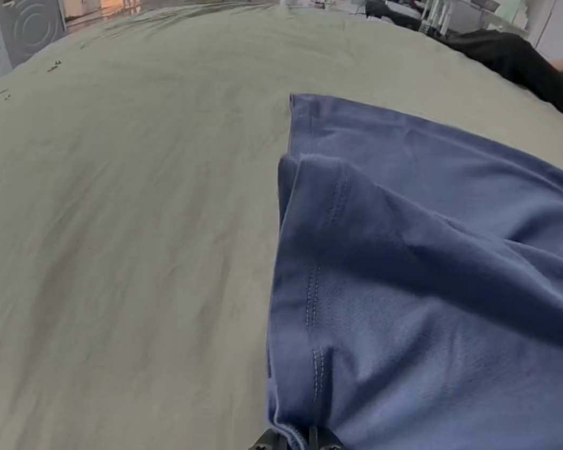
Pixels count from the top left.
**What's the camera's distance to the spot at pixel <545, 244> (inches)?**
The camera is separated from the spot at pixel <545, 244> by 8 in.

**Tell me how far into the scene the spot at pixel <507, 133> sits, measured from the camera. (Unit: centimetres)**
Along the camera's viewing axis, the spot at pixel <507, 133> is 32 cm out.

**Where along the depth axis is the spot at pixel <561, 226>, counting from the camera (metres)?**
The z-distance from the camera to the spot at pixel <561, 226> is 0.20 m.

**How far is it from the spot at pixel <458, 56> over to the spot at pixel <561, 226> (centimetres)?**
Between the spot at pixel <458, 56> and the spot at pixel <561, 226>, the distance is 63 cm.

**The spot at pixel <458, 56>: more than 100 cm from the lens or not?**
No.

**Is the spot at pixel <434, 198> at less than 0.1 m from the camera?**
No.

